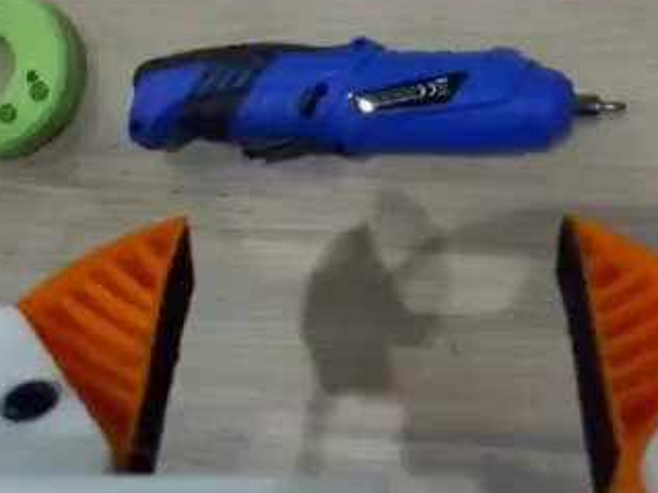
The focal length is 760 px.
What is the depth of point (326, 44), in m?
0.377
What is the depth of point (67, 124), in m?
0.388
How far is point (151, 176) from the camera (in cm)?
38.1
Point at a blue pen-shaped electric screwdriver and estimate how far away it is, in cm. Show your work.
Pixel: (287, 100)
Opposite edges: (132, 104), (573, 93)
Span in the image = sqrt((573 - 132)**2 + (104 - 93)**2) = 441 px
Physical span ~ 19.8 cm
Distance from the camera = focal length * physical span / span in the image = 760 * 19.8 / 441 = 34.1 cm
